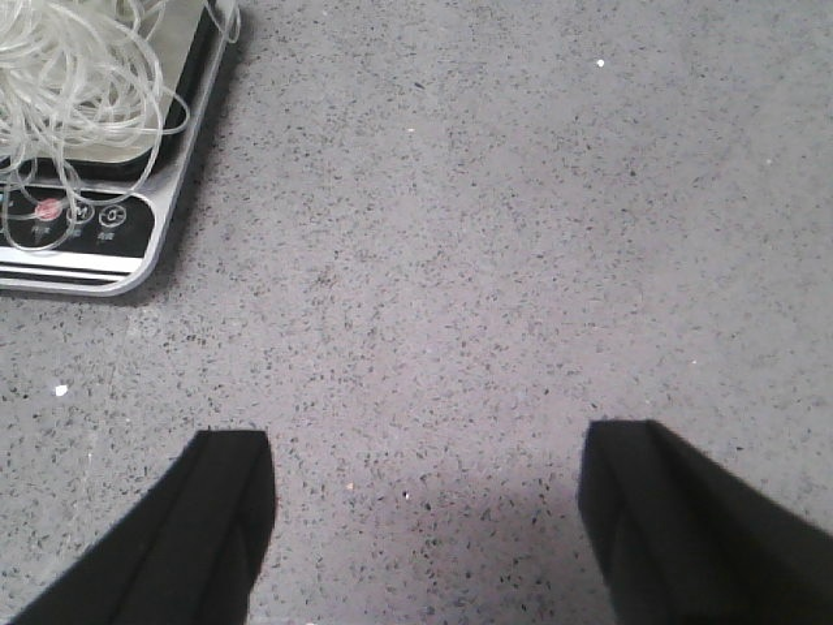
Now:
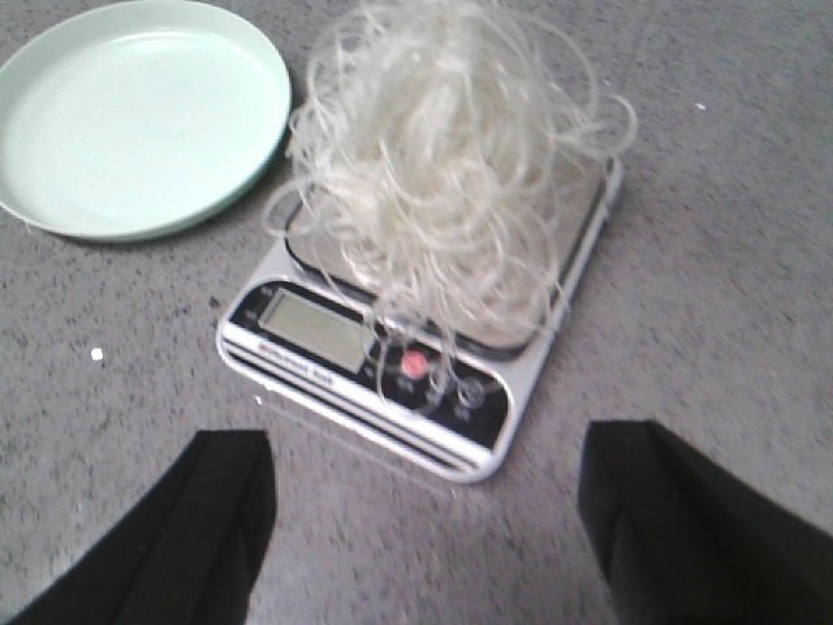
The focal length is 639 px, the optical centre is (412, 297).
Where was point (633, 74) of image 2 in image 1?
out of view
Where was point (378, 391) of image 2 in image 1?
[11, 242]
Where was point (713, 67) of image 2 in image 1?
out of view
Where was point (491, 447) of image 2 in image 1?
[142, 256]
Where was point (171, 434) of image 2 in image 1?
out of view
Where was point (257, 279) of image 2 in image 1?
out of view
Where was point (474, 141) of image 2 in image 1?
out of view
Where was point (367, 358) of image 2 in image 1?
out of view
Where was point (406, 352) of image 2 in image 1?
[38, 200]
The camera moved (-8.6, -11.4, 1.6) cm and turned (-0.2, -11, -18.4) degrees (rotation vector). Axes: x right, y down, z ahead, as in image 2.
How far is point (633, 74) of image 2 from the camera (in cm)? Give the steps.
Same point in image 1: out of view, so can't triangulate
Estimated depth ≈ 42.3 cm
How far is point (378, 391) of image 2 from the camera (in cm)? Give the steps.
Same point in image 1: (11, 242)
Lens distortion: small
Corrected for the turn = (11, 242) rotated by (0.2, 11, 18.4) degrees = (197, 150)
Shift in y = 150 - 391 = -241 px
Pixels from centre = 150 - 297 = -147 px
Depth = (focal length * move down - pixels from centre * move ahead) / shift = (639 * (-11.4) - (-147) * 1.6) / (-241) = (-7284.6 - (-235.2)) / (-241) = -7049.4 / (-241) = 29.3 cm
